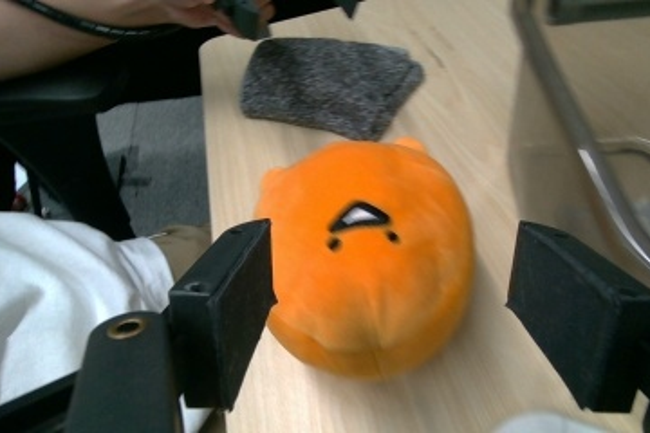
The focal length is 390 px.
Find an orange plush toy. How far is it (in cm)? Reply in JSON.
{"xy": [369, 251], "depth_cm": 16.9}
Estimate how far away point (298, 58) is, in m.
0.391
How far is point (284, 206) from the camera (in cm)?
20.1
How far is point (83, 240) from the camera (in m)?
0.372
